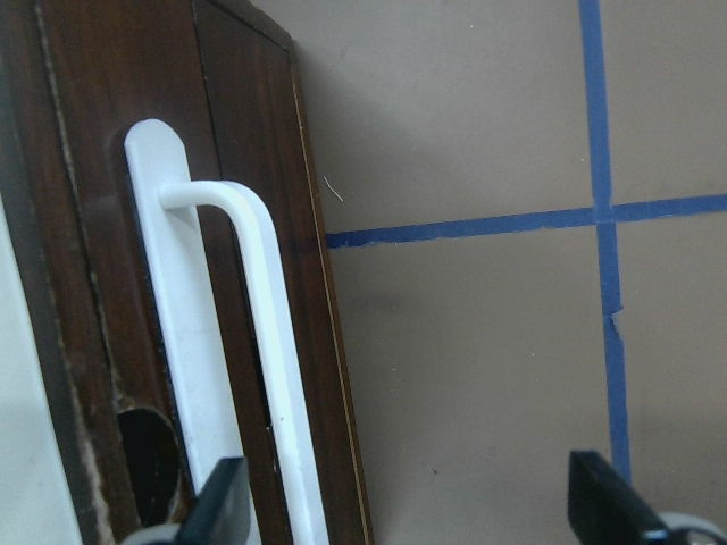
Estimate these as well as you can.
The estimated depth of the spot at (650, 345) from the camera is 290 millimetres.
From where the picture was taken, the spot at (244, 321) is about 207 millimetres away.
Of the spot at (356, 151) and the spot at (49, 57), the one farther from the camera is the spot at (356, 151).
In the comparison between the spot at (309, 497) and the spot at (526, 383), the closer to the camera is the spot at (309, 497).
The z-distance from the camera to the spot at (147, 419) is 153 millimetres.
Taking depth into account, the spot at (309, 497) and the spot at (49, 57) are 148 millimetres apart.
